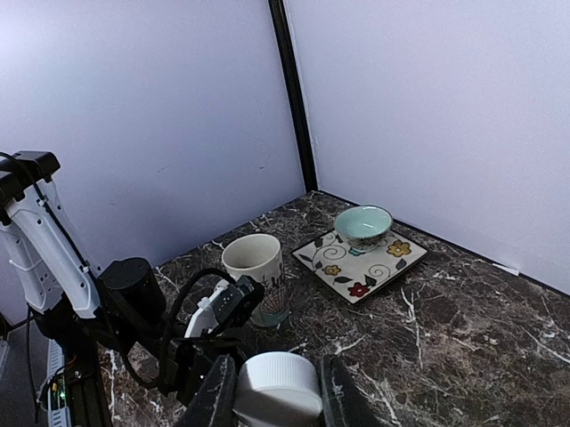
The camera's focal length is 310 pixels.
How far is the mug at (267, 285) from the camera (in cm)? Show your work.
Actual span ≈ 15.4 cm
Opposite edges: (243, 237), (284, 319)
Span in pixels = √((284 − 243)² + (319 − 237)²) = 92 px
Depth = focal length × actual span / span in pixels = 310 × 15.4 / 92 = 51.9 cm
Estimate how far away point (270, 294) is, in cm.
45.3
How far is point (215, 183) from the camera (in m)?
0.805
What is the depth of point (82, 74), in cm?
53.5
